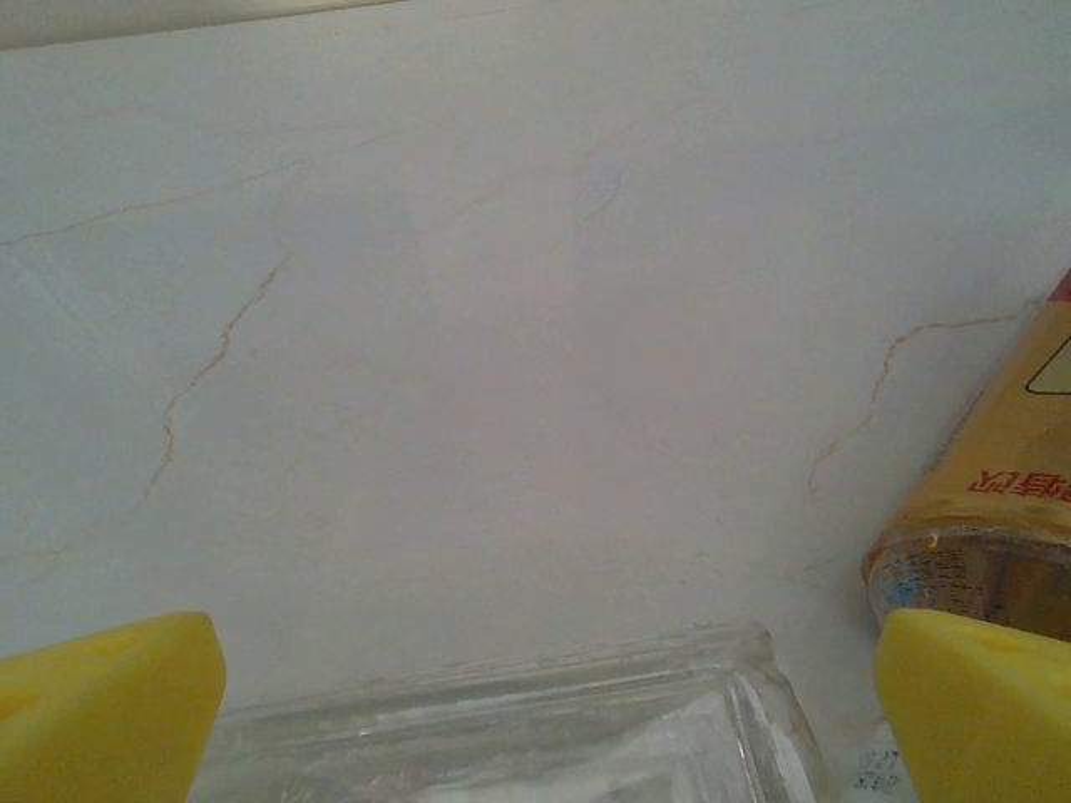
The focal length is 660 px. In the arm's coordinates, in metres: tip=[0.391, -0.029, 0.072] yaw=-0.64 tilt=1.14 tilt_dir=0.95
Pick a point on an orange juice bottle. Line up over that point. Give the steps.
Orange juice bottle: at (976, 544)
Going straight down, the gripper lands at: (562, 739)
Gap right in the image ≈ 0.069 m
Gap up in the image ≈ 0.016 m
Image right, in the arm's axes = (cos(yaw), sin(yaw)) = (cos(-0.64), sin(-0.64)) = (0.802, -0.597)
Image up, in the arm's axes = (-sin(yaw), cos(yaw)) = (0.597, 0.802)
Move = gap right * image right + gap up * image up = 0.069 * (0.802, -0.597) + 0.016 * (0.597, 0.802) = (0.065, -0.028) m
New position = tip + move = (0.391, -0.029) + (0.065, -0.028) = (0.456, -0.057) m
Length of the move = sqrt(0.065^2 + (-0.028)^2) = 0.071 m
Lined up before moving (within 0.02 m)? 0.071 >= 0.02, so no
